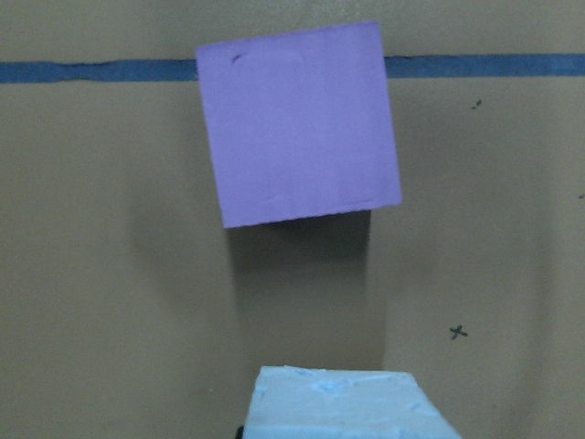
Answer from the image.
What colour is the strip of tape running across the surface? The tape is blue.
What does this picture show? A purple square block sits over a strip of blue tape on a dull grey-brown surface, with a pale blue block-like object at the bottom edge and a few small dark marks on the right.
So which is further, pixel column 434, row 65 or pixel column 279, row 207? Pixel column 434, row 65
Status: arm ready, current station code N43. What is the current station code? Station code N43.
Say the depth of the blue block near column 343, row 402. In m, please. 0.133 m
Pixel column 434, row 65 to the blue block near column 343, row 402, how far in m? 0.149 m
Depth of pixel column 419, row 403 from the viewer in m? 0.136 m
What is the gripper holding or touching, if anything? No gripper fingers can be clearly made out, so it isn't possible to tell whether anything is being held.
